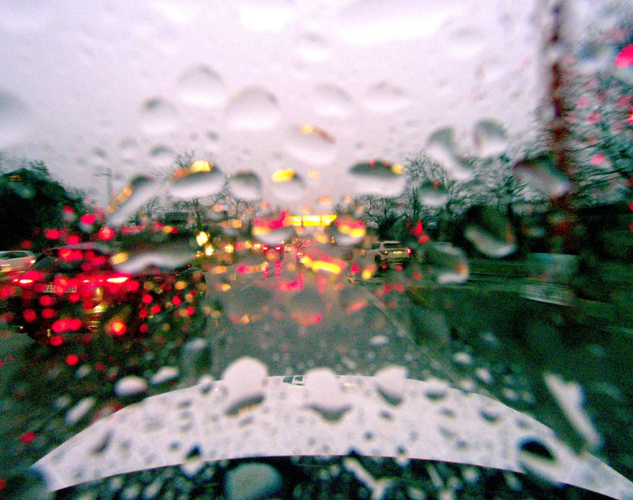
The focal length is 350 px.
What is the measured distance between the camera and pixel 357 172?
7135 centimetres

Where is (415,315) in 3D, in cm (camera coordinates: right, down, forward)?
(211, 136, 756)

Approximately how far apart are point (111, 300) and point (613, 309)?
9.06 meters

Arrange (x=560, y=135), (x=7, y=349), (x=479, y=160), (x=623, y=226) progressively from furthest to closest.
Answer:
(x=479, y=160), (x=623, y=226), (x=560, y=135), (x=7, y=349)

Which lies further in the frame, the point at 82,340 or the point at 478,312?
the point at 478,312

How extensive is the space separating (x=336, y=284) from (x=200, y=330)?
2641 inches

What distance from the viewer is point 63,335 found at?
4191mm

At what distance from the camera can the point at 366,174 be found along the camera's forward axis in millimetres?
71272

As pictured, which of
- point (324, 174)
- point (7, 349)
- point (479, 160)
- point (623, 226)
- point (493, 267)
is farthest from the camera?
point (324, 174)

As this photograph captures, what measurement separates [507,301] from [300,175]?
216 feet

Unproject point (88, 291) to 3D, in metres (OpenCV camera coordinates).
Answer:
(-2.67, 0.47, 4.02)

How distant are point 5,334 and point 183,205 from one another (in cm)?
3533

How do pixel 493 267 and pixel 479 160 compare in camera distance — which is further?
pixel 479 160

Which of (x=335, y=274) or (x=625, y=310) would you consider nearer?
(x=625, y=310)

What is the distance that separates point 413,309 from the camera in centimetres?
812

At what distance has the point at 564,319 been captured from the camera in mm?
6046

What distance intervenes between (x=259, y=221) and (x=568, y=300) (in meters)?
68.3

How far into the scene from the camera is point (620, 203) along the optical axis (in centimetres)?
2323

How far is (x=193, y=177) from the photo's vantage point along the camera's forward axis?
3174 centimetres

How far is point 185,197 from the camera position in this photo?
3143cm

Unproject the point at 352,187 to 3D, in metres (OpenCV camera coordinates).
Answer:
(7.33, -12.79, 72.04)

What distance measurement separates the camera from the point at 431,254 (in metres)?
21.4

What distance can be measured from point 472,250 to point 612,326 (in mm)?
21881
